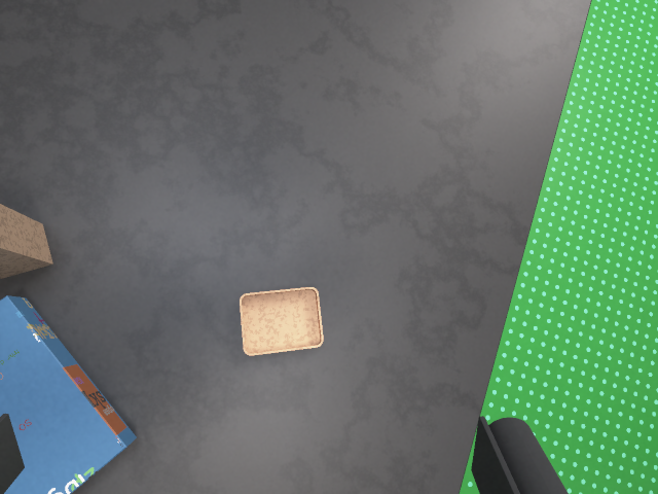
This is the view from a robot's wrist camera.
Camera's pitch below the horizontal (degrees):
76
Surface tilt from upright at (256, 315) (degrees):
90
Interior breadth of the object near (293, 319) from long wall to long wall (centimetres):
5
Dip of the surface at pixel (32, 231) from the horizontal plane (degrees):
90
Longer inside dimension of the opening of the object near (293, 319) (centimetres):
6
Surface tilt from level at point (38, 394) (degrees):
0
